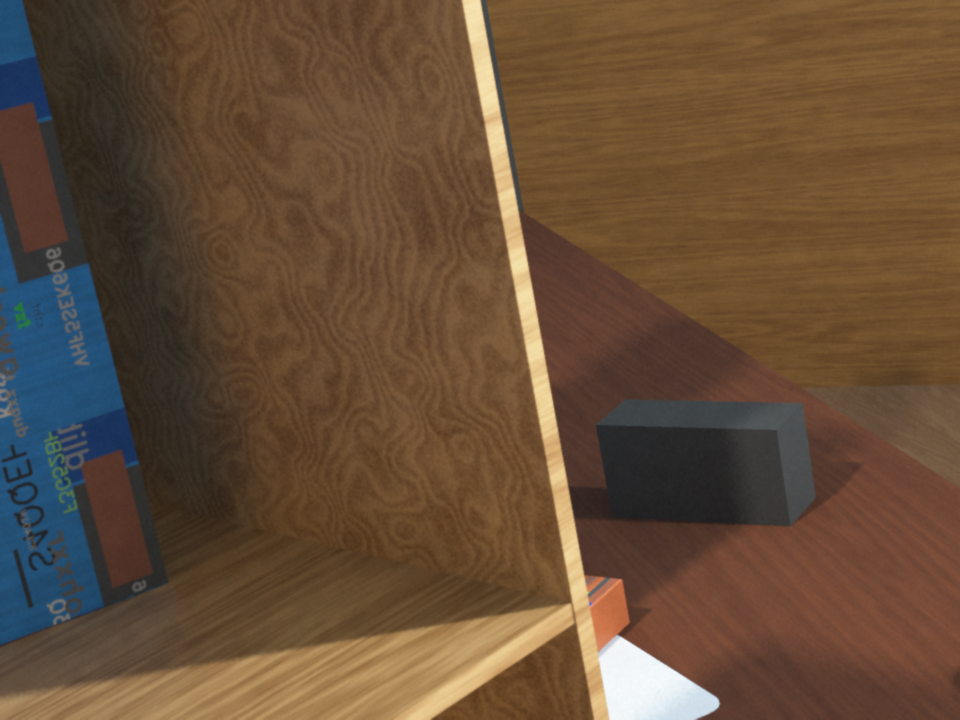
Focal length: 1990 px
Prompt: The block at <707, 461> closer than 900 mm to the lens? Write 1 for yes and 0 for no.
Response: 0

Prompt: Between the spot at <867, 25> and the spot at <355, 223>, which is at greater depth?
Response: spot at <867, 25>

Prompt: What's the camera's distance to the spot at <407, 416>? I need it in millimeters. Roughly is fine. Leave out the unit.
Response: 576

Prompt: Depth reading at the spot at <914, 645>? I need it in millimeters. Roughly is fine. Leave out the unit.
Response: 1001

